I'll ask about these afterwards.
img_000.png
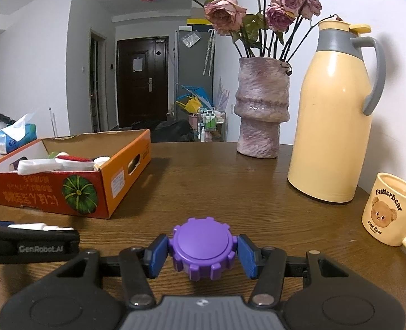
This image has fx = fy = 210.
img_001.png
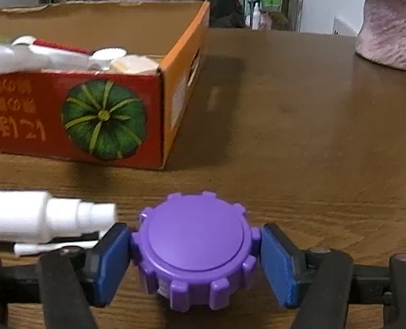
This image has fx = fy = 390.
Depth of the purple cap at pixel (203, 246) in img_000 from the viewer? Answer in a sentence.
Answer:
The depth is 5.0 inches.
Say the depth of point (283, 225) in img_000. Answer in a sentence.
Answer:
The depth is 9.8 inches.
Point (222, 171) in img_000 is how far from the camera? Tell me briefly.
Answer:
16.1 inches.
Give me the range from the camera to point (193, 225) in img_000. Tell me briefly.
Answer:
5.6 inches or so.
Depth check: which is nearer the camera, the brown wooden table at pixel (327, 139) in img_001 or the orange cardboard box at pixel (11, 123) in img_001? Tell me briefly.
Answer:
the orange cardboard box
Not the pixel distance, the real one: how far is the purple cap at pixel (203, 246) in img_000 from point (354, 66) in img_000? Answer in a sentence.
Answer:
It comes to 13.1 inches.
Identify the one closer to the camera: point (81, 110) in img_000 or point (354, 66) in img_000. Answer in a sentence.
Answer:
The nearer one is point (354, 66) in img_000.
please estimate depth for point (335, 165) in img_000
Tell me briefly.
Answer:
About 11.1 inches from the camera.
